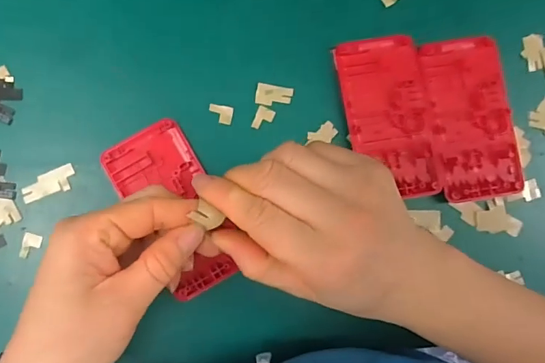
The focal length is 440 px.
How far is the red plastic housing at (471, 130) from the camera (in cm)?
33.4
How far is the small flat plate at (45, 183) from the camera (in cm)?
32.4
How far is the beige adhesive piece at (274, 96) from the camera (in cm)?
33.7
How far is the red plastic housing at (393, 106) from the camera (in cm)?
33.0
